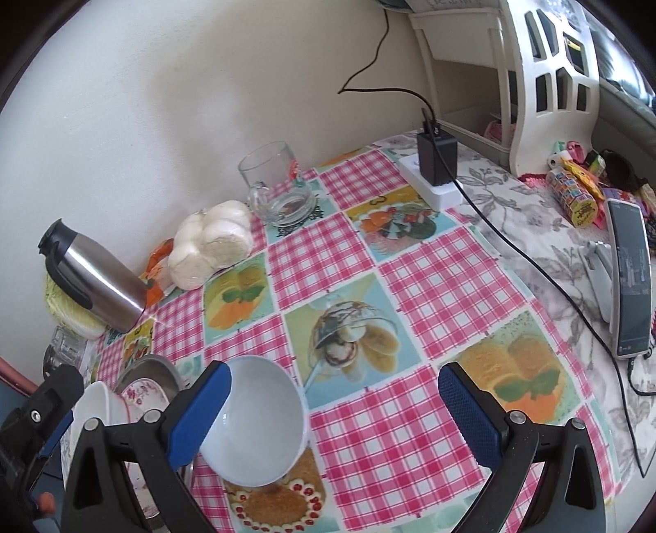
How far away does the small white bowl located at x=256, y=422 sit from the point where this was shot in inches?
7.8 inches

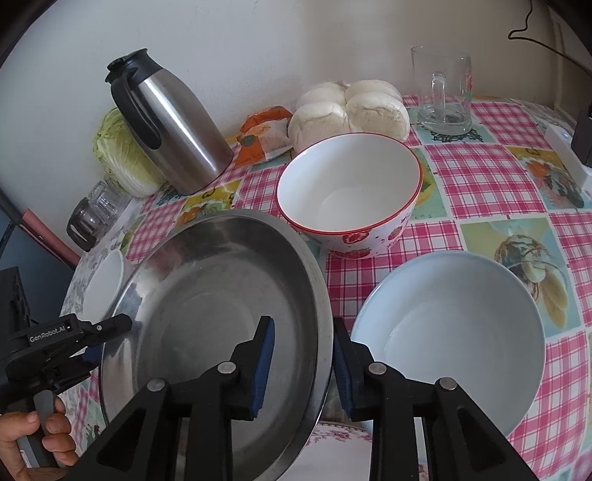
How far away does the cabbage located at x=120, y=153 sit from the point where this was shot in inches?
13.3 inches

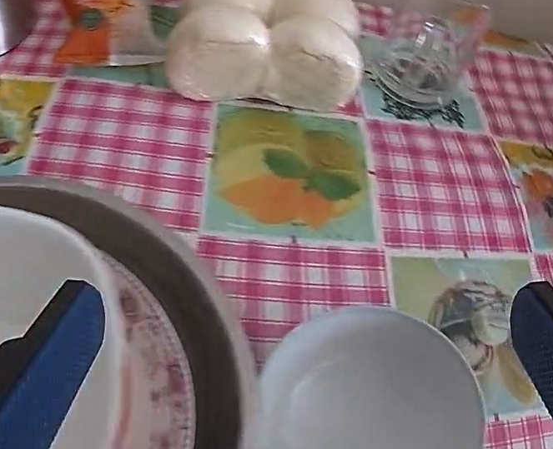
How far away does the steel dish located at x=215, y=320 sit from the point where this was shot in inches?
9.3 inches

